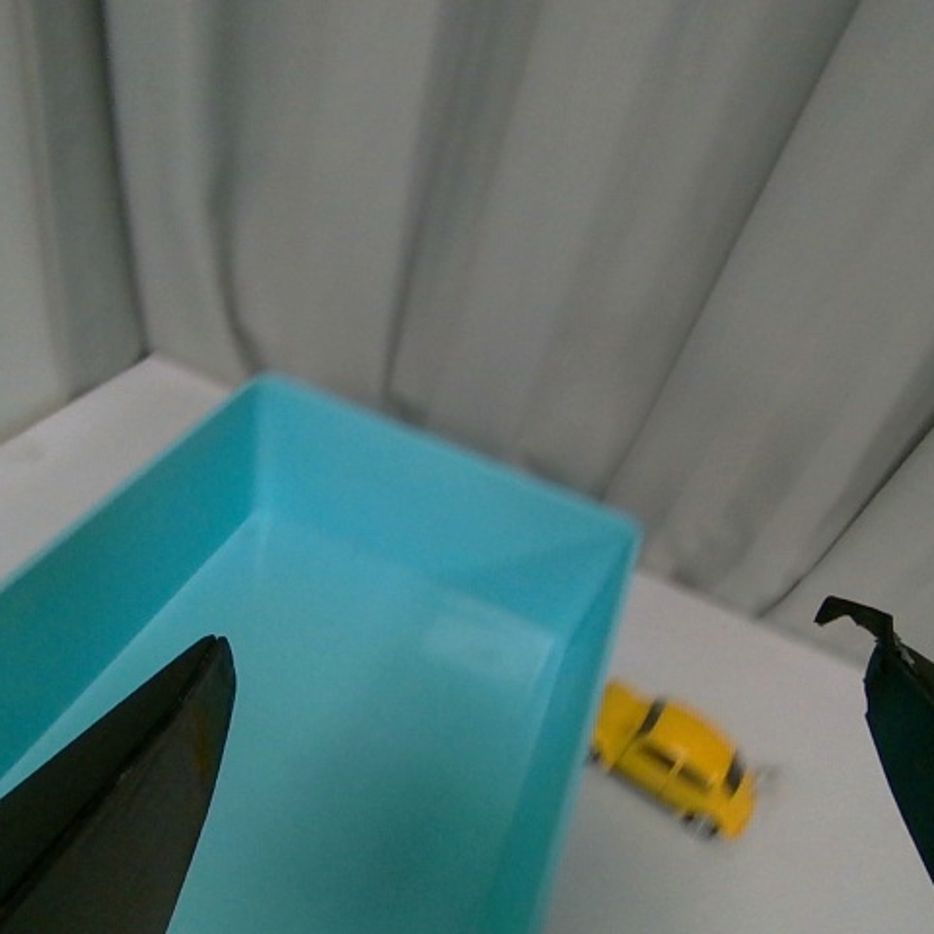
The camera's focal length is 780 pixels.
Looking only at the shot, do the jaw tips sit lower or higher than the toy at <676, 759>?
In the shot, the jaw tips appear higher than the toy at <676, 759>.
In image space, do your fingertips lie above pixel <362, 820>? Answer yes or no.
Yes.
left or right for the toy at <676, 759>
From what I can see, right.
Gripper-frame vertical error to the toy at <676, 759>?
Go 0.256 metres down.
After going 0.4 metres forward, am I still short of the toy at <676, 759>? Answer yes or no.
No
